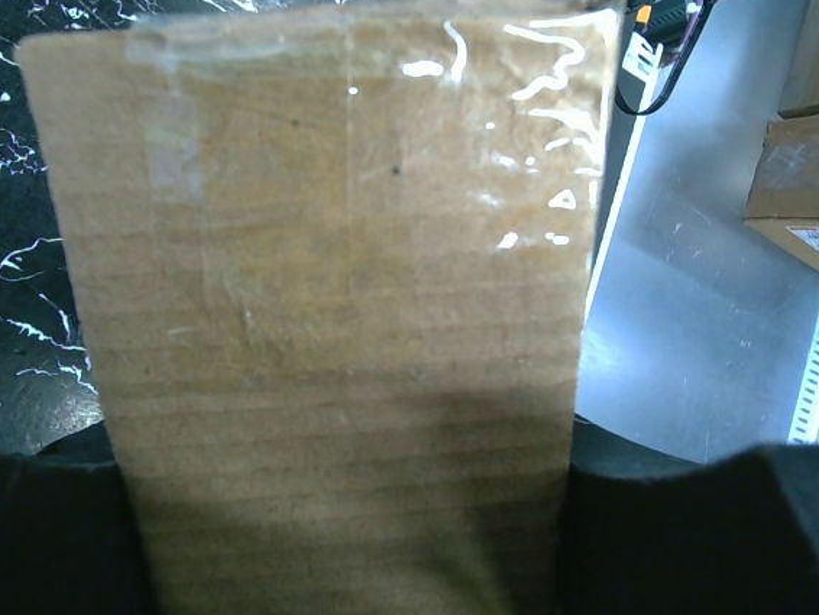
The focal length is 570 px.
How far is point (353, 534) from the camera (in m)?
0.065
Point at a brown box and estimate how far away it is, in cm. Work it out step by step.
Position in the image: (790, 194)
Edges: (787, 120), (787, 251)
Size in the image = 251 - 120 = 131 px
Actual size ~ 13.1 cm
Distance = focal length * actual size / size in the image = 570 * 13.1 / 131 = 57.0 cm
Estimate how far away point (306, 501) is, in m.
0.064
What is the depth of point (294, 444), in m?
0.061
